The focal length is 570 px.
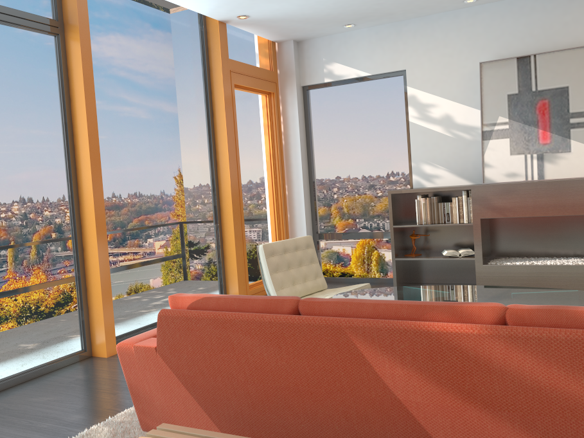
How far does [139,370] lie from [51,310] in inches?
87.0

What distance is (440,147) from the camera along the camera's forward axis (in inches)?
261

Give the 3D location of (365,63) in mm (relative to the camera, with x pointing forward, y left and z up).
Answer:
(6958, -908, 1902)

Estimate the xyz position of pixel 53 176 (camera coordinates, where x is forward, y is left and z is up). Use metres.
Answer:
(4.50, 1.88, 0.33)

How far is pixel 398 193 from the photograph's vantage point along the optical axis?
6201 mm

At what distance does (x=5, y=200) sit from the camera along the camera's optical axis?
13.6ft

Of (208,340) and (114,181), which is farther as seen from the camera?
(114,181)

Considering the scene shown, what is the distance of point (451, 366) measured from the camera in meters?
1.88

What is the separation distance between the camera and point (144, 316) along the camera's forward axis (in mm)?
5341

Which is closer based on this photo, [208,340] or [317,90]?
[208,340]

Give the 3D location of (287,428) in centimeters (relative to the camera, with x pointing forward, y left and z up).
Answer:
(229, 2, -83)

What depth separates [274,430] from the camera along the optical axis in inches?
91.5

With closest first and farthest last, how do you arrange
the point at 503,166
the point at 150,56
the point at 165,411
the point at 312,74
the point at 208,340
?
the point at 208,340 < the point at 165,411 < the point at 150,56 < the point at 503,166 < the point at 312,74

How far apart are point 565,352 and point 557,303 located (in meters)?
1.93

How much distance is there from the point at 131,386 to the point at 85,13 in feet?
10.6

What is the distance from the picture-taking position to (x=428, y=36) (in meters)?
6.57

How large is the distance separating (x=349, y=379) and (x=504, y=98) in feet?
15.9

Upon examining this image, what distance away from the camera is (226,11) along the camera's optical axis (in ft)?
19.4

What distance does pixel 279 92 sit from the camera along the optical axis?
7.47 meters

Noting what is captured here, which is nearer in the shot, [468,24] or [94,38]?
[94,38]

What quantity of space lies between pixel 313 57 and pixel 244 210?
2211 millimetres

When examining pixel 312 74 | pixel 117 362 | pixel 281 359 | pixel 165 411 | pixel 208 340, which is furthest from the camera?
pixel 312 74

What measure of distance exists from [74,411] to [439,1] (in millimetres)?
5213
